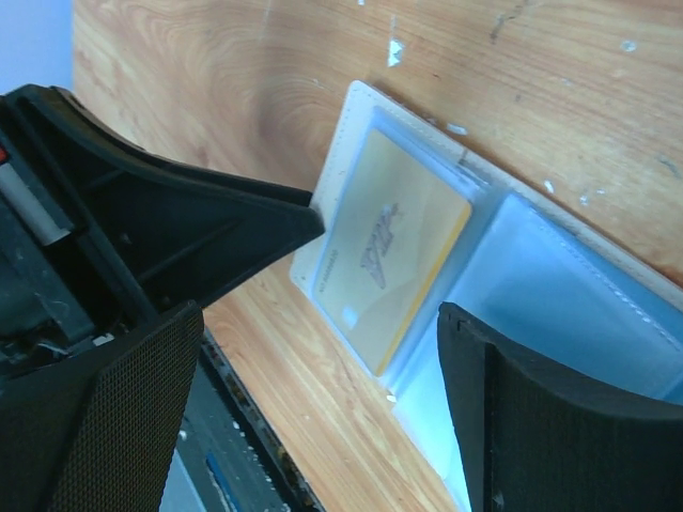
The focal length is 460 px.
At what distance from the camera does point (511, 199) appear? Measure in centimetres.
14.0 centimetres

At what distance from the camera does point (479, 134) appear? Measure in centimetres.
15.2 centimetres

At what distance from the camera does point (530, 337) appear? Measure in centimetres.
14.0 centimetres

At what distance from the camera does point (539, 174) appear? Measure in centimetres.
13.9 centimetres

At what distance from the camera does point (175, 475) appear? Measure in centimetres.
43.0 centimetres

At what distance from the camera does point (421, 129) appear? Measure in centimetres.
16.3 centimetres

